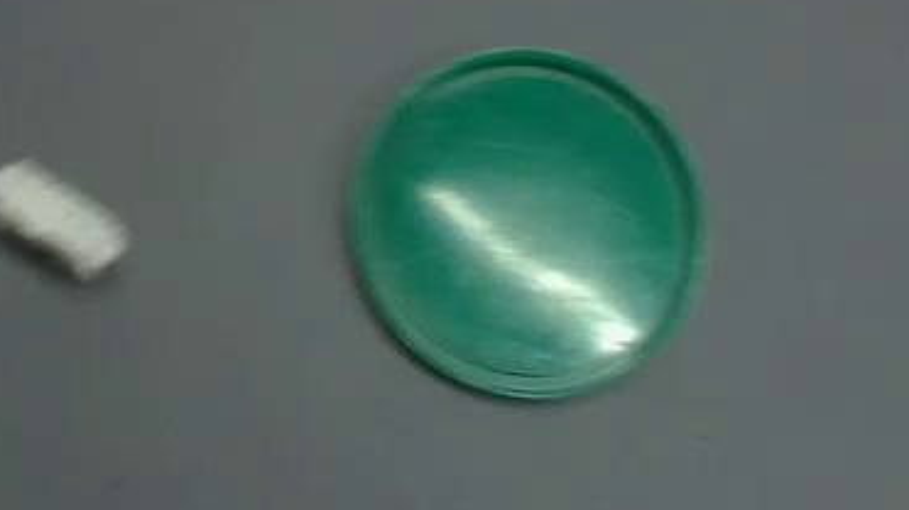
Looking at the picture, what's the actual width of the green lid?
[a] 0.033m
[b] 0.054m
[c] 0.089m

[c] 0.089m

Need depth of the white terminal from the camera.
[a] 0.537m
[b] 0.213m
[c] 0.338m

[c] 0.338m

